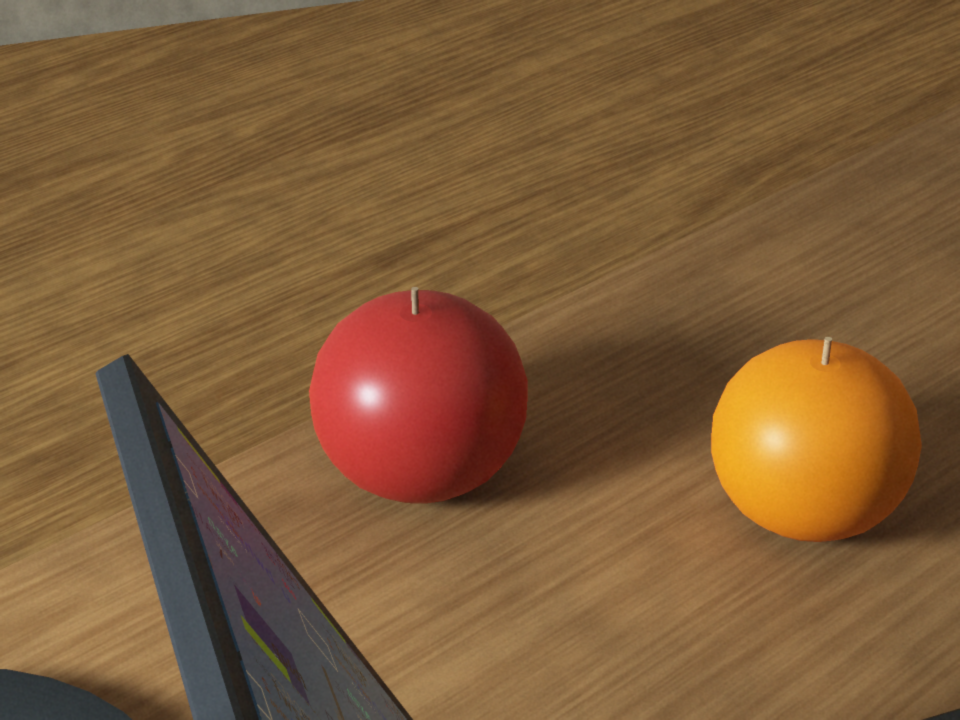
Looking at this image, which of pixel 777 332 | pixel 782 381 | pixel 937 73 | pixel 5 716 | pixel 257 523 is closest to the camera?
pixel 257 523

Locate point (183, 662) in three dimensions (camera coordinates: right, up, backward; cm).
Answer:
(-4.9, -5.0, -27.8)

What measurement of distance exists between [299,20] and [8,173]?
2.220 ft

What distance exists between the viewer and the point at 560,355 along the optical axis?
69.9 cm

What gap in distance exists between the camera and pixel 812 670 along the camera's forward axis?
0.55 m

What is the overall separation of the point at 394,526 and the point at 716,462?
0.12 m

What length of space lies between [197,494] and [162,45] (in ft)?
8.77

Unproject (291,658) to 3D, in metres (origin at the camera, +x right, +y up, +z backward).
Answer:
(-0.037, -0.059, -0.327)

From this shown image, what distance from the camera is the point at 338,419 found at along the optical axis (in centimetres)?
58.7

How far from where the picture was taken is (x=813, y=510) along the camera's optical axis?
568 millimetres

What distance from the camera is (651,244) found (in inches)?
92.16

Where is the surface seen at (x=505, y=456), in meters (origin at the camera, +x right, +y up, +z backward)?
(0.009, -0.035, -0.604)

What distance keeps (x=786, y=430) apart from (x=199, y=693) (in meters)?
0.33

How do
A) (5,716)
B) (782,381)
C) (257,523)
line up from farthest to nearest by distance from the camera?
(782,381) > (5,716) > (257,523)

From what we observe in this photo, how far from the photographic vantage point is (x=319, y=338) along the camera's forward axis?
2.16 m

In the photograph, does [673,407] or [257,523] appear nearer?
[257,523]

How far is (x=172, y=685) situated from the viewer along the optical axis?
0.55m

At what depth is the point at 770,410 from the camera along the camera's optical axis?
56.9 cm

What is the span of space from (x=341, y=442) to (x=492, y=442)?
2.10 inches

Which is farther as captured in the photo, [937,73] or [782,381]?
[937,73]

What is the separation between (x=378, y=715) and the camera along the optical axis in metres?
0.39

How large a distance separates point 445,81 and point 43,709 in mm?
2319

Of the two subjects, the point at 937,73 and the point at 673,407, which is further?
the point at 937,73
